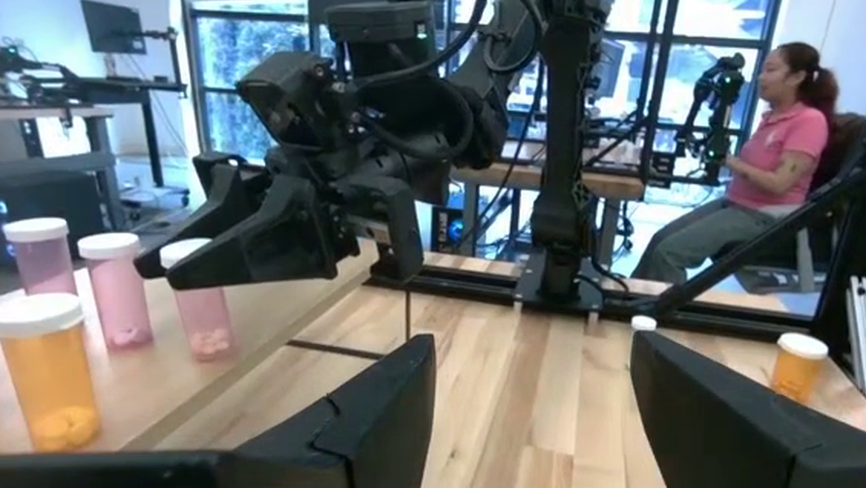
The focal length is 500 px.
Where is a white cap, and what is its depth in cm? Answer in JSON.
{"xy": [39, 315], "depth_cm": 18.7}
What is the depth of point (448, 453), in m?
0.43
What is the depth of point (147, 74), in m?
3.62
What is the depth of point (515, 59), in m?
0.45
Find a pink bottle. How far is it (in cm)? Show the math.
Pixel: (109, 249)
Endpoints: (107, 234), (123, 348)
Apparent size = √((123 − 107)² + (348 − 234)²) = 115 px
Real size ≈ 6.5 cm
Distance = focal length × real size ÷ apparent size = 500 × 6.5 ÷ 115 = 28.3 cm
